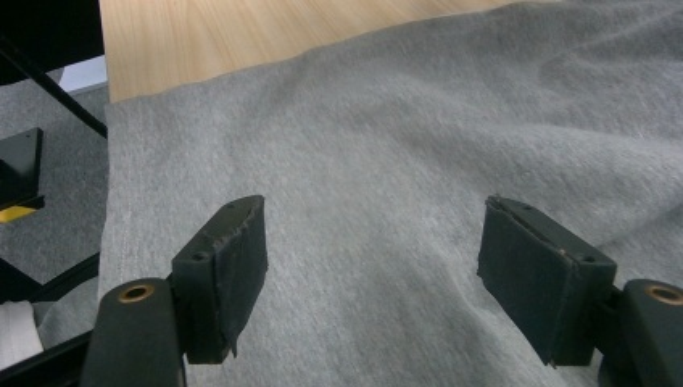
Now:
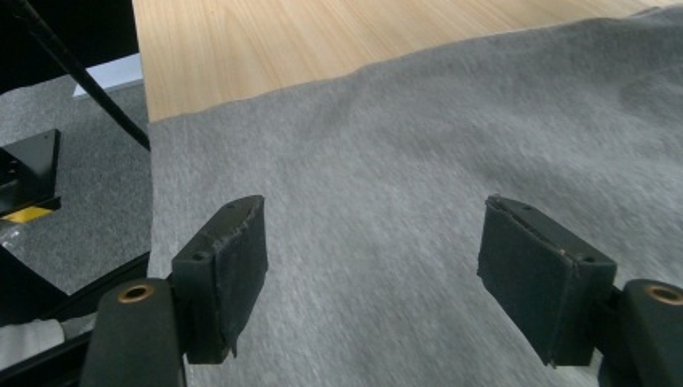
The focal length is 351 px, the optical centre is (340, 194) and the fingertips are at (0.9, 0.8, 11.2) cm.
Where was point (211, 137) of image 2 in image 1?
[165, 117]
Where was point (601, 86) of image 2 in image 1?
[524, 63]
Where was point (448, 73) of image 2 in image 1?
[387, 54]
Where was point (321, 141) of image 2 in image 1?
[267, 118]
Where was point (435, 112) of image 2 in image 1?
[369, 88]
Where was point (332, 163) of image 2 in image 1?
[276, 138]
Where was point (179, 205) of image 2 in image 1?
[133, 179]
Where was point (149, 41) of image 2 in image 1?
[112, 29]
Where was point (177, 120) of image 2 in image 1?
[133, 101]
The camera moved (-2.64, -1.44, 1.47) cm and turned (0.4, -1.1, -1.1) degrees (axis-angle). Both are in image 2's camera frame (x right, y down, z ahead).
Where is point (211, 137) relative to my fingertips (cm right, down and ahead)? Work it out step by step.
In image 1: (165, 117)
Lens distortion: small
With the camera's turn undone = (165, 117) rotated by (-0.4, 1.1, 1.1) degrees = (175, 117)
Parallax in x = 175 - 211 = -36 px
Pixels from centre = 175 - 340 = -165 px
Depth = (focal length * move right - pixels from centre * move ahead) / parallax = (351 * (-2.64) - (-165) * 1.47) / (-36) = (-926.64 - (-242.55)) / (-36) = -684.09 / (-36) = 19.0 cm
Right of the camera = (x - centre x) * depth / focal length = (211 - 340) * 19.0 / 351 = -7.0 cm
Down from the camera = (y - centre y) * depth / focal length = (137 - 194) * 19.0 / 351 = -3.1 cm
From the fingertips = (right, down, depth) - fingertips = (-7.0, -3.1, 19.0) - (0.9, 0.8, 11.2) = (-7.9, -3.9, 7.8) cm
Between the fingers? no
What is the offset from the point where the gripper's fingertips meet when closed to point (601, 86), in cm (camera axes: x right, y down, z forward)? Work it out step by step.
In image 1: (524, 63)
Lens distortion: small
With the camera's turn undone = (524, 63) rotated by (-0.4, 1.1, 1.1) degrees = (535, 68)
Parallax in x = 535 - 601 = -66 px
Pixels from centre = 535 - 340 = 195 px
Depth = (focal length * move right - pixels from centre * move ahead) / parallax = (351 * (-2.64) - 195 * 1.47) / (-66) = (-926.64 - 286.65) / (-66) = -1213.29 / (-66) = 18.4 cm
Right of the camera: about 13.9 cm
Down from the camera: about -5.7 cm
From the fingertips = (right, down, depth) - fingertips = (13.9, -5.7, 18.4) - (0.9, 0.8, 11.2) = (13.0, -6.5, 7.2) cm
Between the fingers? no
